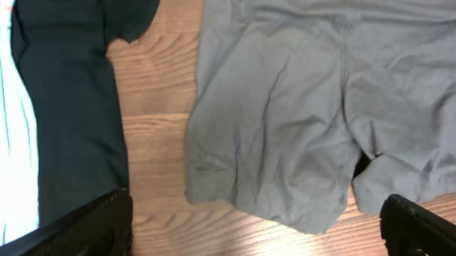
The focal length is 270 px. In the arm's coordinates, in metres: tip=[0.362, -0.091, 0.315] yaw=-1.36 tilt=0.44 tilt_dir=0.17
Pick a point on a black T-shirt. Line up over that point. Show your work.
Black T-shirt: at (87, 3)
Where the gripper would land: (253, 128)
Offset right in the image ≈ -0.249 m
Offset up in the image ≈ 0.185 m
Image right, in the arm's axes = (cos(yaw), sin(yaw)) = (cos(-1.36), sin(-1.36)) = (0.209, -0.978)
Image up, in the arm's axes = (-sin(yaw), cos(yaw)) = (0.978, 0.209)
Move = offset right × image right + offset up × image up = -0.249 × (0.209, -0.978) + 0.185 × (0.978, 0.209) = (0.129, 0.282) m
Target = tip + move = (0.362, -0.091) + (0.129, 0.282) = (0.491, 0.191) m
Length of the move = √(0.129² + 0.282²) = 0.310 m
Lined up already (within 0.02 m)? 0.310 ≥ 0.02, so no
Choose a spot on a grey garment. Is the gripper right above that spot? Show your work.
Grey garment: at (358, 56)
Where the gripper would land: (253, 128)
Offset right in the image ≈ 0.163 m
Offset up in the image ≈ 0.115 m
Image right, in the arm's axes = (cos(yaw), sin(yaw)) = (cos(-1.36), sin(-1.36)) = (0.209, -0.978)
Image up, in the arm's axes = (-sin(yaw), cos(yaw)) = (0.978, 0.209)
Move = offset right × image right + offset up × image up = 0.163 × (0.209, -0.978) + 0.115 × (0.978, 0.209) = (0.147, -0.135) m
Target = tip + move = (0.362, -0.091) + (0.147, -0.135) = (0.509, -0.226) m
Length of the move = √(0.147² + (-0.135)²) = 0.200 m
Lined up (within 0.02 m)? 0.200 ≥ 0.02, so no
